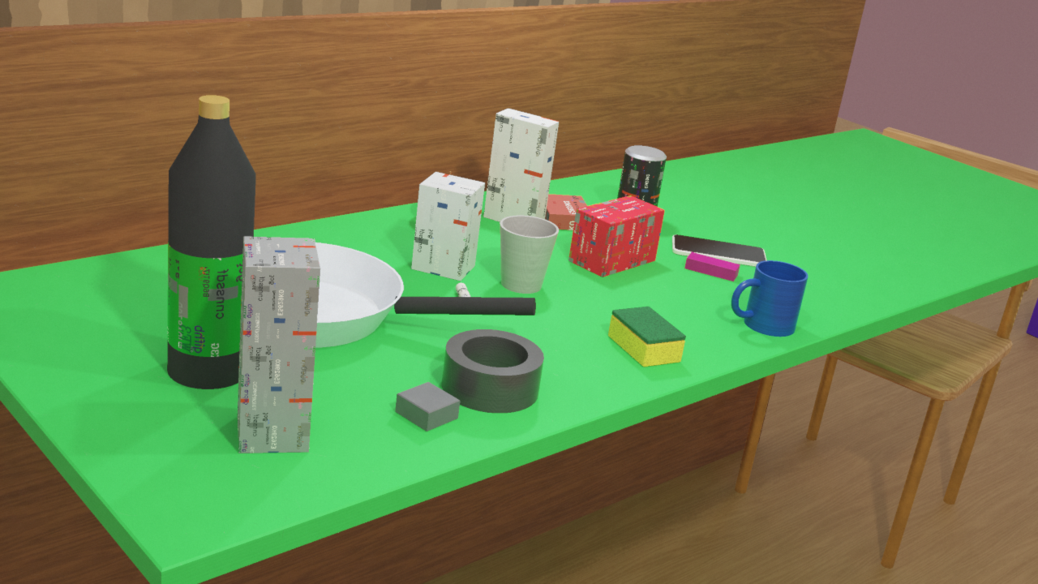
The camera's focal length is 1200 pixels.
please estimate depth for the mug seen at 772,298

1.59 metres

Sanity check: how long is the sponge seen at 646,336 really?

0.11 metres

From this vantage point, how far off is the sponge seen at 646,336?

1.47 metres

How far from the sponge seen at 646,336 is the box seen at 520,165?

0.46 metres

